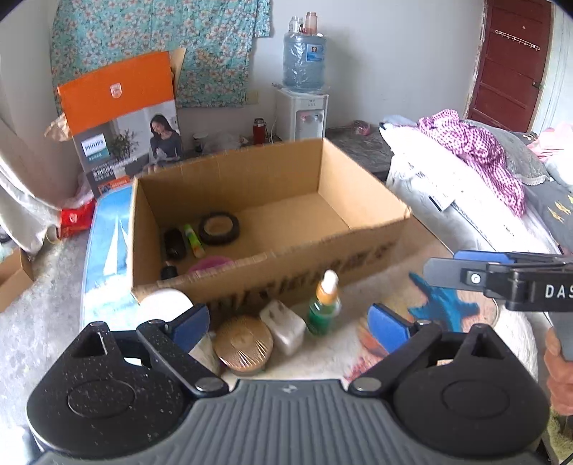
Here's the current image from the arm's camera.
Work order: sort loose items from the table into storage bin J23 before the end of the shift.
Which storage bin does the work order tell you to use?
The work order says to use bin J23.
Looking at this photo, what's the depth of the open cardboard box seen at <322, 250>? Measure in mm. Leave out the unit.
262
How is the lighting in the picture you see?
Bright and fairly even
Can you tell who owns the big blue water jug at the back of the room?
No, I can't tell its owner
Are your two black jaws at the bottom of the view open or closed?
My jaws are open, with a gap between them.
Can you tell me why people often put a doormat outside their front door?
It lets people wipe dirt off their shoes before they come inside.
